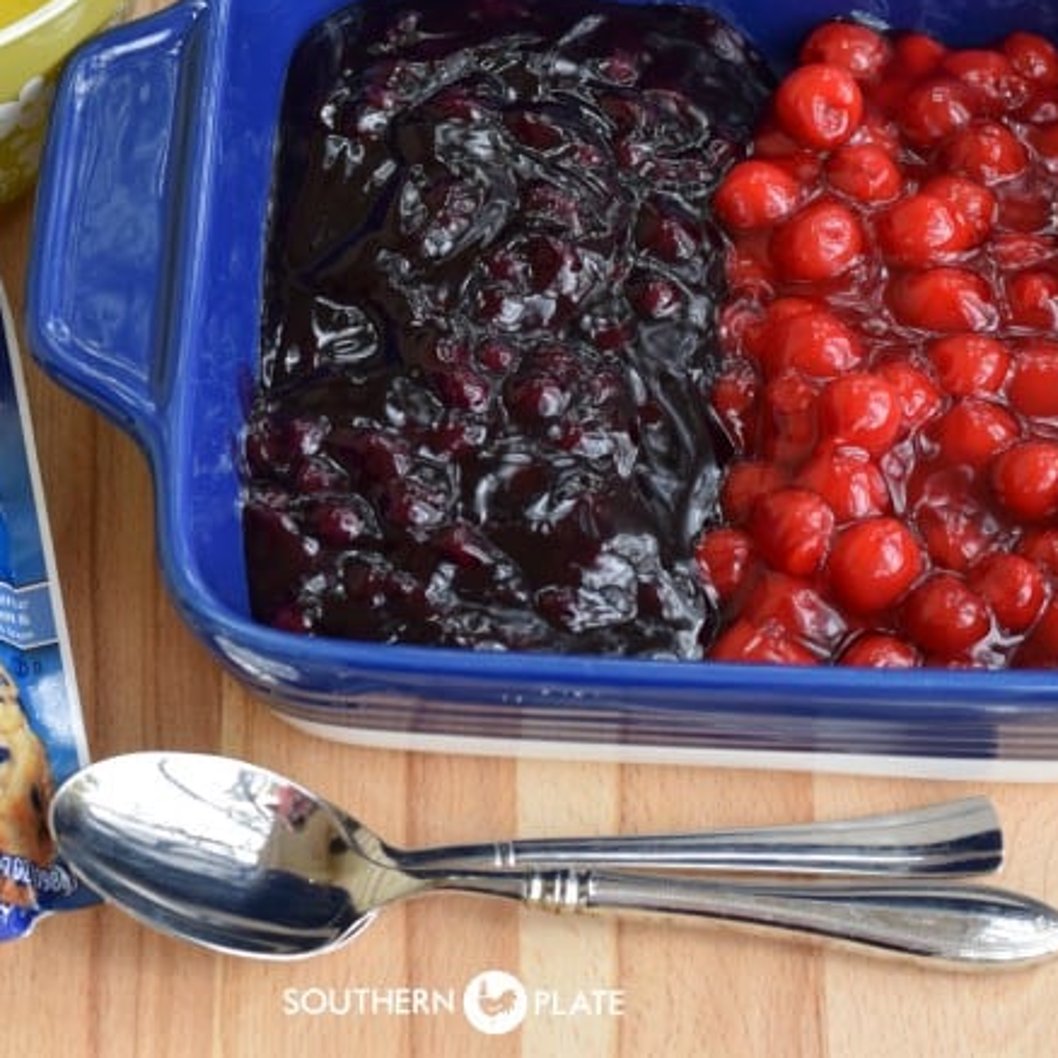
What's the minimum gripper opening that fits around the baking dish handle at pixel column 109, row 218? Use cm. Answer: 2.6 cm
How far apart, point to point, are the baking dish handle at pixel column 109, row 218 and the metal spoon at pixel column 341, row 875? Use cm. Answer: 13.4 cm
The baking dish handle at pixel column 109, row 218 is how far from the camera? Use cm. Answer: 67.0 cm
